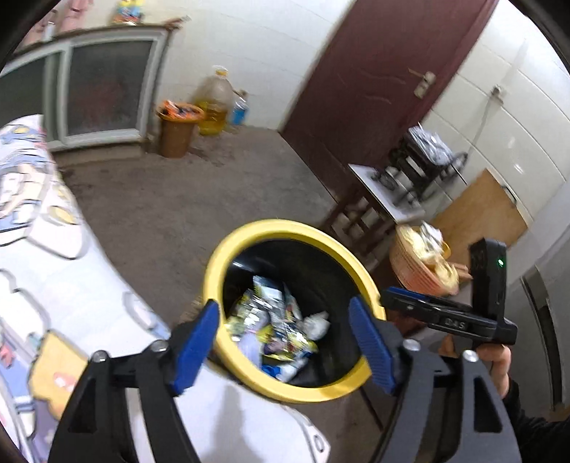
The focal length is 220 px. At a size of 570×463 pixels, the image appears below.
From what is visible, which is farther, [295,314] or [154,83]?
[154,83]

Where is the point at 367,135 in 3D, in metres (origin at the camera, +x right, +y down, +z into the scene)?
(0.523, -0.620, 1.260)

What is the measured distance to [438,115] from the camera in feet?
2.841

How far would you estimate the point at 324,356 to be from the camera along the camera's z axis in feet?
1.202

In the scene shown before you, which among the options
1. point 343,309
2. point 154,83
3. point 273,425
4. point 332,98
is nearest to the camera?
point 273,425

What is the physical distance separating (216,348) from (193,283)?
1.967 ft

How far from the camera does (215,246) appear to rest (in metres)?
0.883

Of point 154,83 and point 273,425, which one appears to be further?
point 154,83

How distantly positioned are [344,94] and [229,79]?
0.864m

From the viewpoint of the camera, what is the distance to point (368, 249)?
4.061 ft

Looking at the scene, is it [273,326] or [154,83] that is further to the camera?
[154,83]

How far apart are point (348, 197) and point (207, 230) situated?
2.084ft

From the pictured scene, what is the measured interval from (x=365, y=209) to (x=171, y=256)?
1007 mm

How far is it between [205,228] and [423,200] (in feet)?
3.361

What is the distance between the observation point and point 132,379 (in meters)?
0.056

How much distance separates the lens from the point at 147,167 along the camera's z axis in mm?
1005

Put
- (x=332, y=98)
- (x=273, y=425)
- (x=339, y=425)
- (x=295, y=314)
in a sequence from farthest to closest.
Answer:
(x=332, y=98)
(x=339, y=425)
(x=295, y=314)
(x=273, y=425)

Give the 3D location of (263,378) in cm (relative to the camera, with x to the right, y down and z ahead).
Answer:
(-2.2, 15.0, 19.1)

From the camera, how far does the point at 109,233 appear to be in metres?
0.688

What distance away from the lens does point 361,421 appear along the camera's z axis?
1.980 ft

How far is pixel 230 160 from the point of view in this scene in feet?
4.419

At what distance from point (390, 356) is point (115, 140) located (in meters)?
1.317

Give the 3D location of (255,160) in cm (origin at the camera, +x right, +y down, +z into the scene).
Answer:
(-19.8, -48.9, 147.2)
